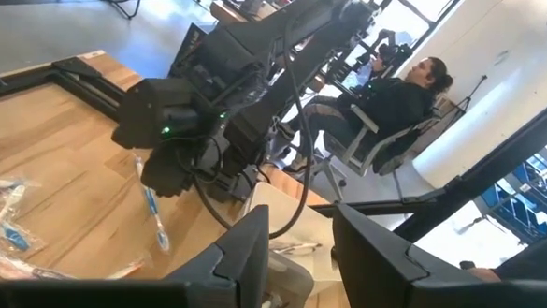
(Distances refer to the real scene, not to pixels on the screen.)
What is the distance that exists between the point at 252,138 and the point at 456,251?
3573mm

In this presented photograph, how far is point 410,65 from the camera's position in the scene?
2027 millimetres

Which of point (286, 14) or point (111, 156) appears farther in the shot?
point (111, 156)

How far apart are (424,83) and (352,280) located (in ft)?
7.192

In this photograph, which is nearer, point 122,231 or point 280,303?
point 122,231

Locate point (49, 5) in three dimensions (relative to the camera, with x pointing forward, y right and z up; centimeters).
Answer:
(228.3, -167.1, 110.7)

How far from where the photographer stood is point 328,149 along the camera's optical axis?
2412 millimetres

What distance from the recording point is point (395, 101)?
1995mm

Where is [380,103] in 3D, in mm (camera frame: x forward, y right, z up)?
(2038, 721, 341)

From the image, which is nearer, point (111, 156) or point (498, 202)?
point (111, 156)

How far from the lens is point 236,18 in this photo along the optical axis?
166.5 cm

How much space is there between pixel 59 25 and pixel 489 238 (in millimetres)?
5364

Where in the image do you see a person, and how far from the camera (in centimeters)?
(399,95), 198.5 centimeters

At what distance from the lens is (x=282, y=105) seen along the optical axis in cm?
53.2

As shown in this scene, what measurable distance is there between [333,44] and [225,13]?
4.488 ft

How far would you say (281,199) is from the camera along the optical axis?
576 millimetres

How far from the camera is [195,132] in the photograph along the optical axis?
36.5cm

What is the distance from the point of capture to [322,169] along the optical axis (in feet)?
8.476
